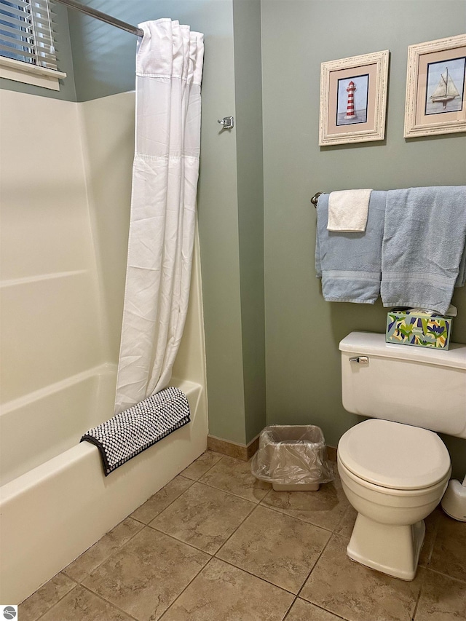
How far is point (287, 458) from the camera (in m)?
1.94
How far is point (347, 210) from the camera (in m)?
1.73
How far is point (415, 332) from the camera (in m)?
1.67
